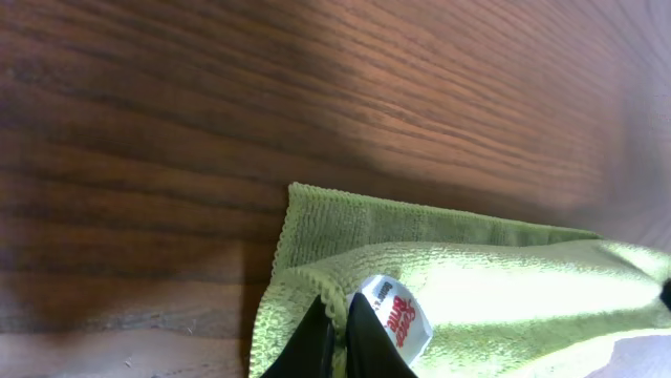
Prompt: How much distance separates the camera from the point at [537, 205]?
Response: The depth of the point at [537, 205] is 0.231m.

Prompt: Is the camera closer to the point at [241, 46] than to the point at [543, 161]? Yes or no?
Response: yes

Prompt: Find the depth of the point at [541, 62].
Response: The z-distance from the camera to the point at [541, 62] is 0.220m.

Prompt: Can you tell me whether the point at [474, 321] or the point at [93, 105] is closer to the camera?
Response: Measured from the camera, the closer of the point at [474, 321] and the point at [93, 105] is the point at [93, 105].

Prompt: In three-dimensional space, how far apart are the point at [332, 182] and the point at [537, 205]?
Response: The direct distance between the point at [332, 182] and the point at [537, 205] works out to 0.170m.

Prompt: Compute the norm of the vector from the point at [541, 62] to the point at [93, 105].
Response: A string stretched from the point at [541, 62] to the point at [93, 105] would measure 0.244m.

Prompt: The point at [474, 321] to the point at [241, 46], how far?
Response: The distance separating the point at [474, 321] and the point at [241, 46] is roughly 0.168m.

Prompt: Looking at this photo, what's the depth of the point at [332, 182]?
Response: In this image, the depth of the point at [332, 182] is roughly 0.134m.

